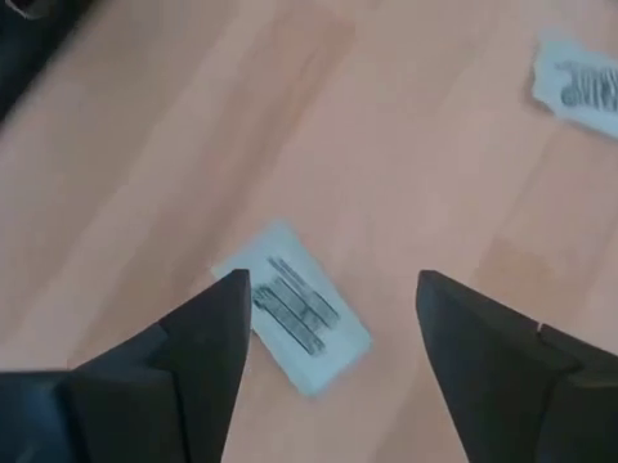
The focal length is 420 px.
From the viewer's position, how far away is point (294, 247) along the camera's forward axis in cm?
16.0

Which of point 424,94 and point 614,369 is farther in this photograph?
point 424,94

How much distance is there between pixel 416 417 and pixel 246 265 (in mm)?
88

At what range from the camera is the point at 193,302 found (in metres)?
0.084

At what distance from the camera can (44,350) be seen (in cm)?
14.4

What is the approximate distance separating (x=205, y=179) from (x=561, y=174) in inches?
5.82

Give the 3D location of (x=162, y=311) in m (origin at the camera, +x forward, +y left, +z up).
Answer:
(0.151, 0.054, -0.030)

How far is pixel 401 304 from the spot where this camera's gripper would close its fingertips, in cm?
6.3

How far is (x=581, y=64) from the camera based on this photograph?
184mm

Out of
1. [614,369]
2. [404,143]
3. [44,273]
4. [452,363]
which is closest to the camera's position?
[614,369]

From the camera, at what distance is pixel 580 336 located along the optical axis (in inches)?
6.85

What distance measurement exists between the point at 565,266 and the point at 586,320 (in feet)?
0.078

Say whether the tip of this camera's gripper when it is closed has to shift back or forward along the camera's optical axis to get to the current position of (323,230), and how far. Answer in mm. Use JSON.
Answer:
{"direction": "forward", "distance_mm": 53}

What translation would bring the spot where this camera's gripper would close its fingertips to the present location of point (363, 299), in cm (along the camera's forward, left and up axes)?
(5.3, -1.5, -0.8)

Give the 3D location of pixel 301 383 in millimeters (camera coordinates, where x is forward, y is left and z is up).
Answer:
(156, 3, -57)

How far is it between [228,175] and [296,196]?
0.090 ft

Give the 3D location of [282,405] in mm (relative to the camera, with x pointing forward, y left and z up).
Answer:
(154, 10, -65)

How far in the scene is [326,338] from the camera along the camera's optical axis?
159 millimetres

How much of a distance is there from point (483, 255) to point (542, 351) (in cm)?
10.9

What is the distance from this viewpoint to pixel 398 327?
16.3cm

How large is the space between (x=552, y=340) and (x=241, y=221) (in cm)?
11.2

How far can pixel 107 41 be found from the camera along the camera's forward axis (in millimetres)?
157

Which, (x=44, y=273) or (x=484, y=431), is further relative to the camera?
(x=44, y=273)

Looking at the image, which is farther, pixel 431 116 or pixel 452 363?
pixel 431 116

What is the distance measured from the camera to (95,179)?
0.152 meters

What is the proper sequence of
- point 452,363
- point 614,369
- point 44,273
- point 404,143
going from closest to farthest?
point 614,369, point 452,363, point 44,273, point 404,143

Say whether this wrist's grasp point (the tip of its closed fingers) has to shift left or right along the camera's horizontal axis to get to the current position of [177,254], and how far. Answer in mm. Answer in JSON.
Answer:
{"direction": "left", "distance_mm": 55}
